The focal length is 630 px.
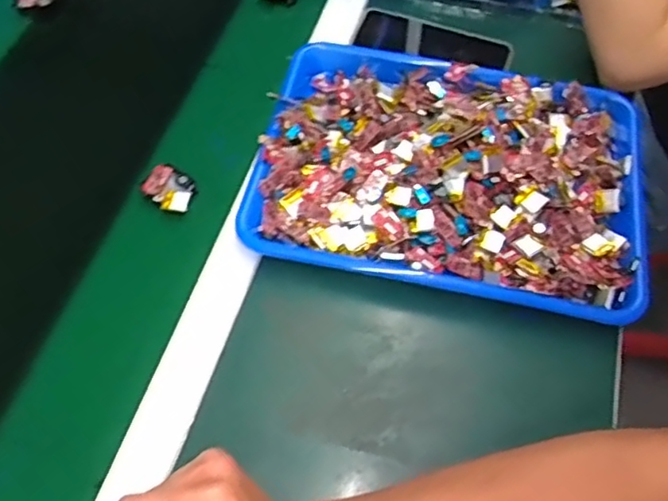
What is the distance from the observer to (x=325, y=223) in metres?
0.513

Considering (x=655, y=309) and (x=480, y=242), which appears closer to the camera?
(x=480, y=242)

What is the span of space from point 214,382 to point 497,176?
0.937 feet

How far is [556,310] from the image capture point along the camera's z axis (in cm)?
47.6

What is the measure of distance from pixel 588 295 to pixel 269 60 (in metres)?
0.403

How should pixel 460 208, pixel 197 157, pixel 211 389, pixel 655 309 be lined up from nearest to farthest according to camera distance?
pixel 211 389 < pixel 460 208 < pixel 197 157 < pixel 655 309

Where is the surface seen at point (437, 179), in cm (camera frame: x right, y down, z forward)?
(8.6, -5.9, 52.3)

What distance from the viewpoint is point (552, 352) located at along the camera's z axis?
1.580ft

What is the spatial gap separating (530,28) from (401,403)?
1.558 feet

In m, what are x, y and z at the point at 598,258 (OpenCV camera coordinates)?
(0.215, 0.007, 0.510)

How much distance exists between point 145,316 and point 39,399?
9.9cm

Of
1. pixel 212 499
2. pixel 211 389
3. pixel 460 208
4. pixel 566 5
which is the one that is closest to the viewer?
pixel 212 499

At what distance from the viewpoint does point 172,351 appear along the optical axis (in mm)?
496

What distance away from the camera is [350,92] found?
0.572 meters

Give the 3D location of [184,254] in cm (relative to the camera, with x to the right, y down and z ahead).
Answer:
(-12.7, 0.3, 53.4)

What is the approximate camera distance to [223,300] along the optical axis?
503 millimetres

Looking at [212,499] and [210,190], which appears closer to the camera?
[212,499]

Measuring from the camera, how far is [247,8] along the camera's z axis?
690mm

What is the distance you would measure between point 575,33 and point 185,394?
1.768 ft

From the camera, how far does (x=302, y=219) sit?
51.2 centimetres

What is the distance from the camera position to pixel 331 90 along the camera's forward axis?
23.40 inches

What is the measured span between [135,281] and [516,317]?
307 millimetres

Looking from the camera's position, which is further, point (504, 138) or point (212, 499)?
point (504, 138)
